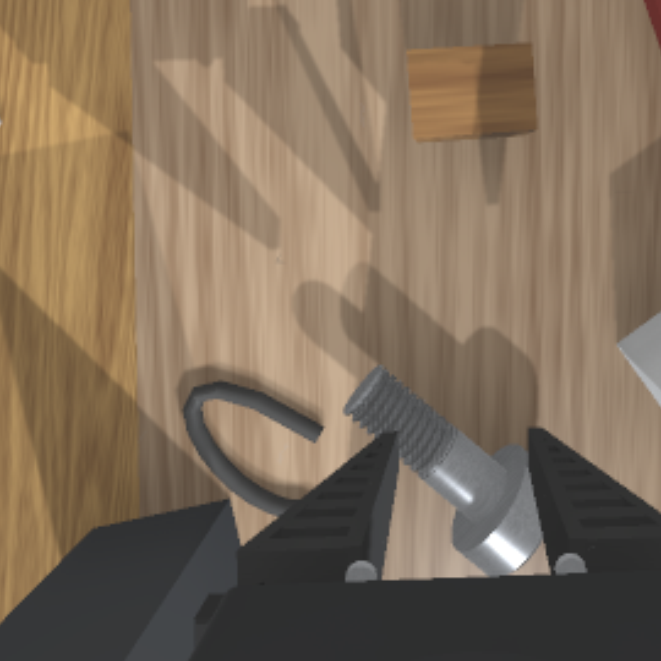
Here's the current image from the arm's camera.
Q: What distance separates the bolt at (459, 473) from the camera?
A: 0.183 m.
Q: Depth to the spot at pixel (248, 55), please.
A: 0.183 m.
Q: What's the length of the vector from the spot at pixel (189, 260) to the bolt at (459, 473)?
A: 0.120 m.
